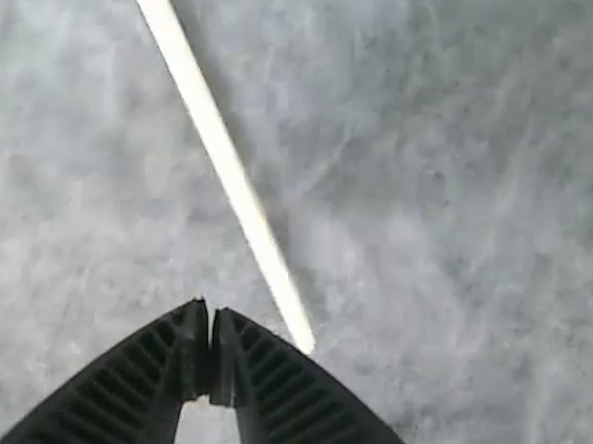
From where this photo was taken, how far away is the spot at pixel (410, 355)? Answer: 18.0 cm
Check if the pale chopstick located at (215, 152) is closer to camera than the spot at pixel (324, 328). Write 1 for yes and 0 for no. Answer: 1
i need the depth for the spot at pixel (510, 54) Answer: 14.1 cm
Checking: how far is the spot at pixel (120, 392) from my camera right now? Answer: 10.1 cm
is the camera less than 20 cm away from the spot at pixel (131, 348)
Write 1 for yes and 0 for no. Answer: 1
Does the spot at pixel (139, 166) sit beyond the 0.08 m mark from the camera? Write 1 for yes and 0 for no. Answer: 1
